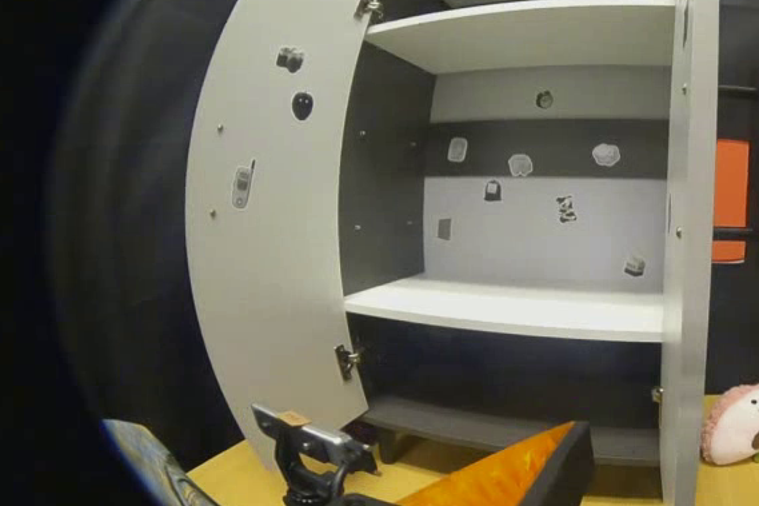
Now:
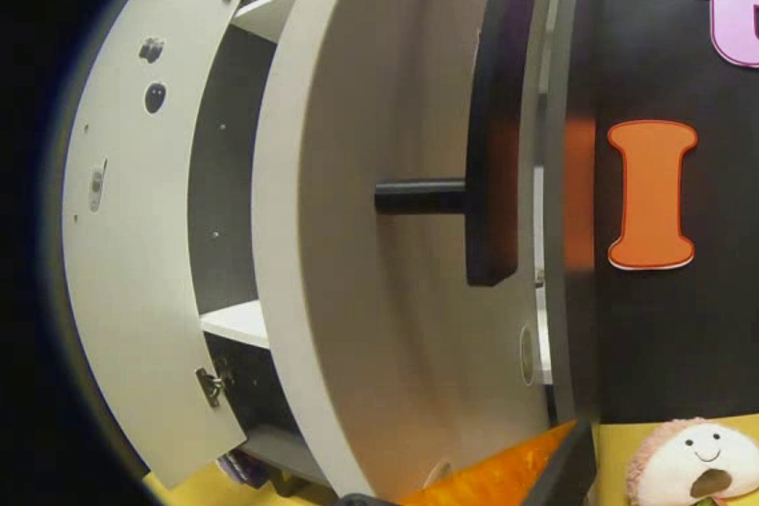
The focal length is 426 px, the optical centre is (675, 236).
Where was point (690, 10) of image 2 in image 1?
[757, 41]
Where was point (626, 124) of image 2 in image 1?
hidden
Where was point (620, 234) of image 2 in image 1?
hidden
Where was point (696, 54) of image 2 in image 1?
out of view
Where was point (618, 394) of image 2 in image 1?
hidden
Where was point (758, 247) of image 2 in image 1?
out of view
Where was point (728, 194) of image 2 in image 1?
out of view
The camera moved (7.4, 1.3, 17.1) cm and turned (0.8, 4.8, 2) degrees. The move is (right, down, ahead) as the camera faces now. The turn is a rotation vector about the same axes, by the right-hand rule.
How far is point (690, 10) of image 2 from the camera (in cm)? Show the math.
Match in image 1: (757, 41)
Lens distortion: too large to triangulate
Depth by eye ~ 83.5 cm
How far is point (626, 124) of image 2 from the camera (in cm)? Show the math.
Match in image 1: hidden, so can't triangulate
Depth by eye ~ 81.2 cm
